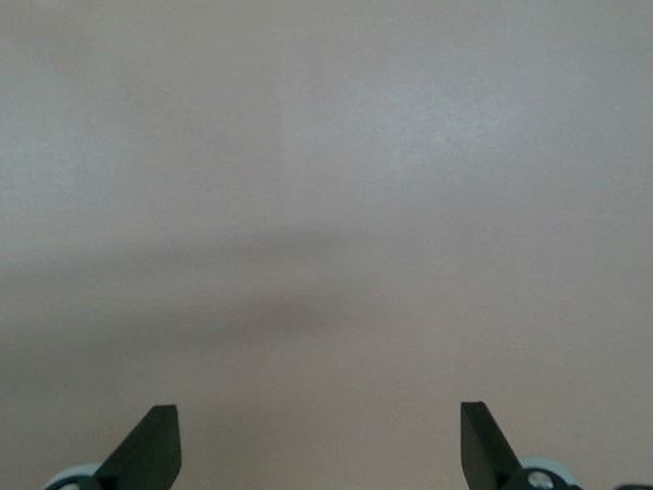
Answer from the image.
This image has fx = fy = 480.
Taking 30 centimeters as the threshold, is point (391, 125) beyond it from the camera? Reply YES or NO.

YES.

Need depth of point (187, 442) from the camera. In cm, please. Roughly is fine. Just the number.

68

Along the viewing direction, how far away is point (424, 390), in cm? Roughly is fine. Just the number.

65

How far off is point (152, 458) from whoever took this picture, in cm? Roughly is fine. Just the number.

14

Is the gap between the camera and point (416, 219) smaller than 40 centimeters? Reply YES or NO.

NO.

